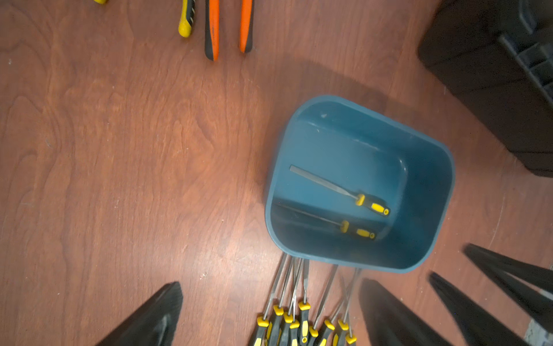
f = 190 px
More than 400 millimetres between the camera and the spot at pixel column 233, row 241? Nope.
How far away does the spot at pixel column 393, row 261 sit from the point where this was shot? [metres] The camera is 0.266 metres from the spot at pixel column 393, row 261.
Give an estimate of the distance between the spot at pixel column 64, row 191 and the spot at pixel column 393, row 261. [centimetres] Roughly 40.7 centimetres in a straight line.
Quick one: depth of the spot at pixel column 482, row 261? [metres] Approximately 0.183 metres.
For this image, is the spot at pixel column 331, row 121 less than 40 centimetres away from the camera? Yep.
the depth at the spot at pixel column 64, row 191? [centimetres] Somewhere near 21.0 centimetres.
